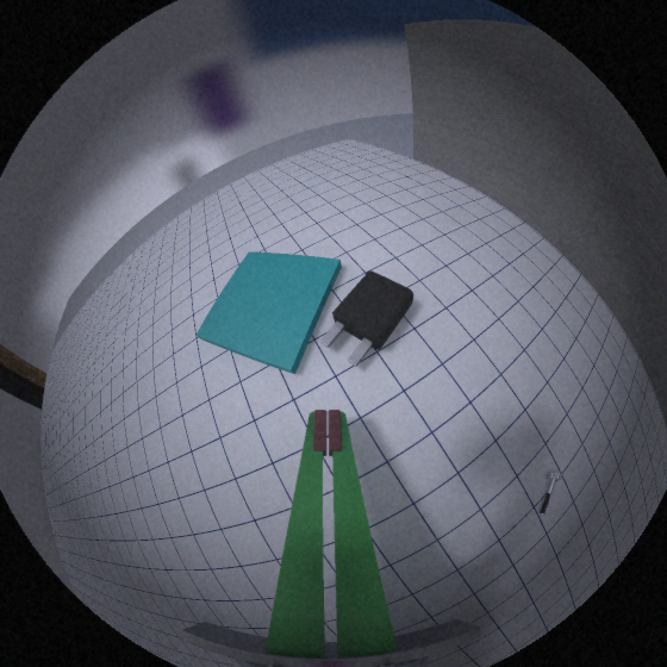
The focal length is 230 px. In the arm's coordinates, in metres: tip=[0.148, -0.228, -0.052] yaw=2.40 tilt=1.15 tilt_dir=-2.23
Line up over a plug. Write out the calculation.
Plug: at (369, 313)
Where the gripper would land if lowered straight down: (335, 419)
Offset right in the picture ~ 0.025 m
Offset up in the picture ~ 0.060 m
Picture right, in the arm's axes = (cos(yaw), sin(yaw)) = (cos(2.40), sin(2.40)) = (-0.737, 0.675)
Picture up, in the arm's axes = (-sin(yaw), cos(yaw)) = (-0.675, -0.737)
Move = offset right * picture right + offset up * picture up = 0.025 * (-0.737, 0.675) + 0.060 * (-0.675, -0.737) = (-0.059, -0.027) m
New position = tip + move = (0.148, -0.228) + (-0.059, -0.027) = (0.089, -0.255) m
Length of the move = sqrt((-0.059)**2 + (-0.027)**2) = 0.065 m
Lined up before moving (within 0.02 m)? 0.065 >= 0.02, so no
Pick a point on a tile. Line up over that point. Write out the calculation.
Tile: at (272, 307)
Where the gripper would land if lowered straight down: (335, 419)
Offset right in the picture ~ -0.045 m
Offset up in the picture ~ 0.079 m
Picture right, in the arm's axes = (cos(yaw), sin(yaw)) = (cos(2.40), sin(2.40)) = (-0.737, 0.675)
Picture up, in the arm's axes = (-sin(yaw), cos(yaw)) = (-0.675, -0.737)
Move = offset right * picture right + offset up * picture up = -0.045 * (-0.737, 0.675) + 0.079 * (-0.675, -0.737) = (-0.020, -0.089) m
New position = tip + move = (0.148, -0.228) + (-0.020, -0.089) = (0.128, -0.317) m
Length of the move = sqrt((-0.020)**2 + (-0.089)**2) = 0.091 m
Lined up before moving (within 0.02 m)? 0.091 >= 0.02, so no
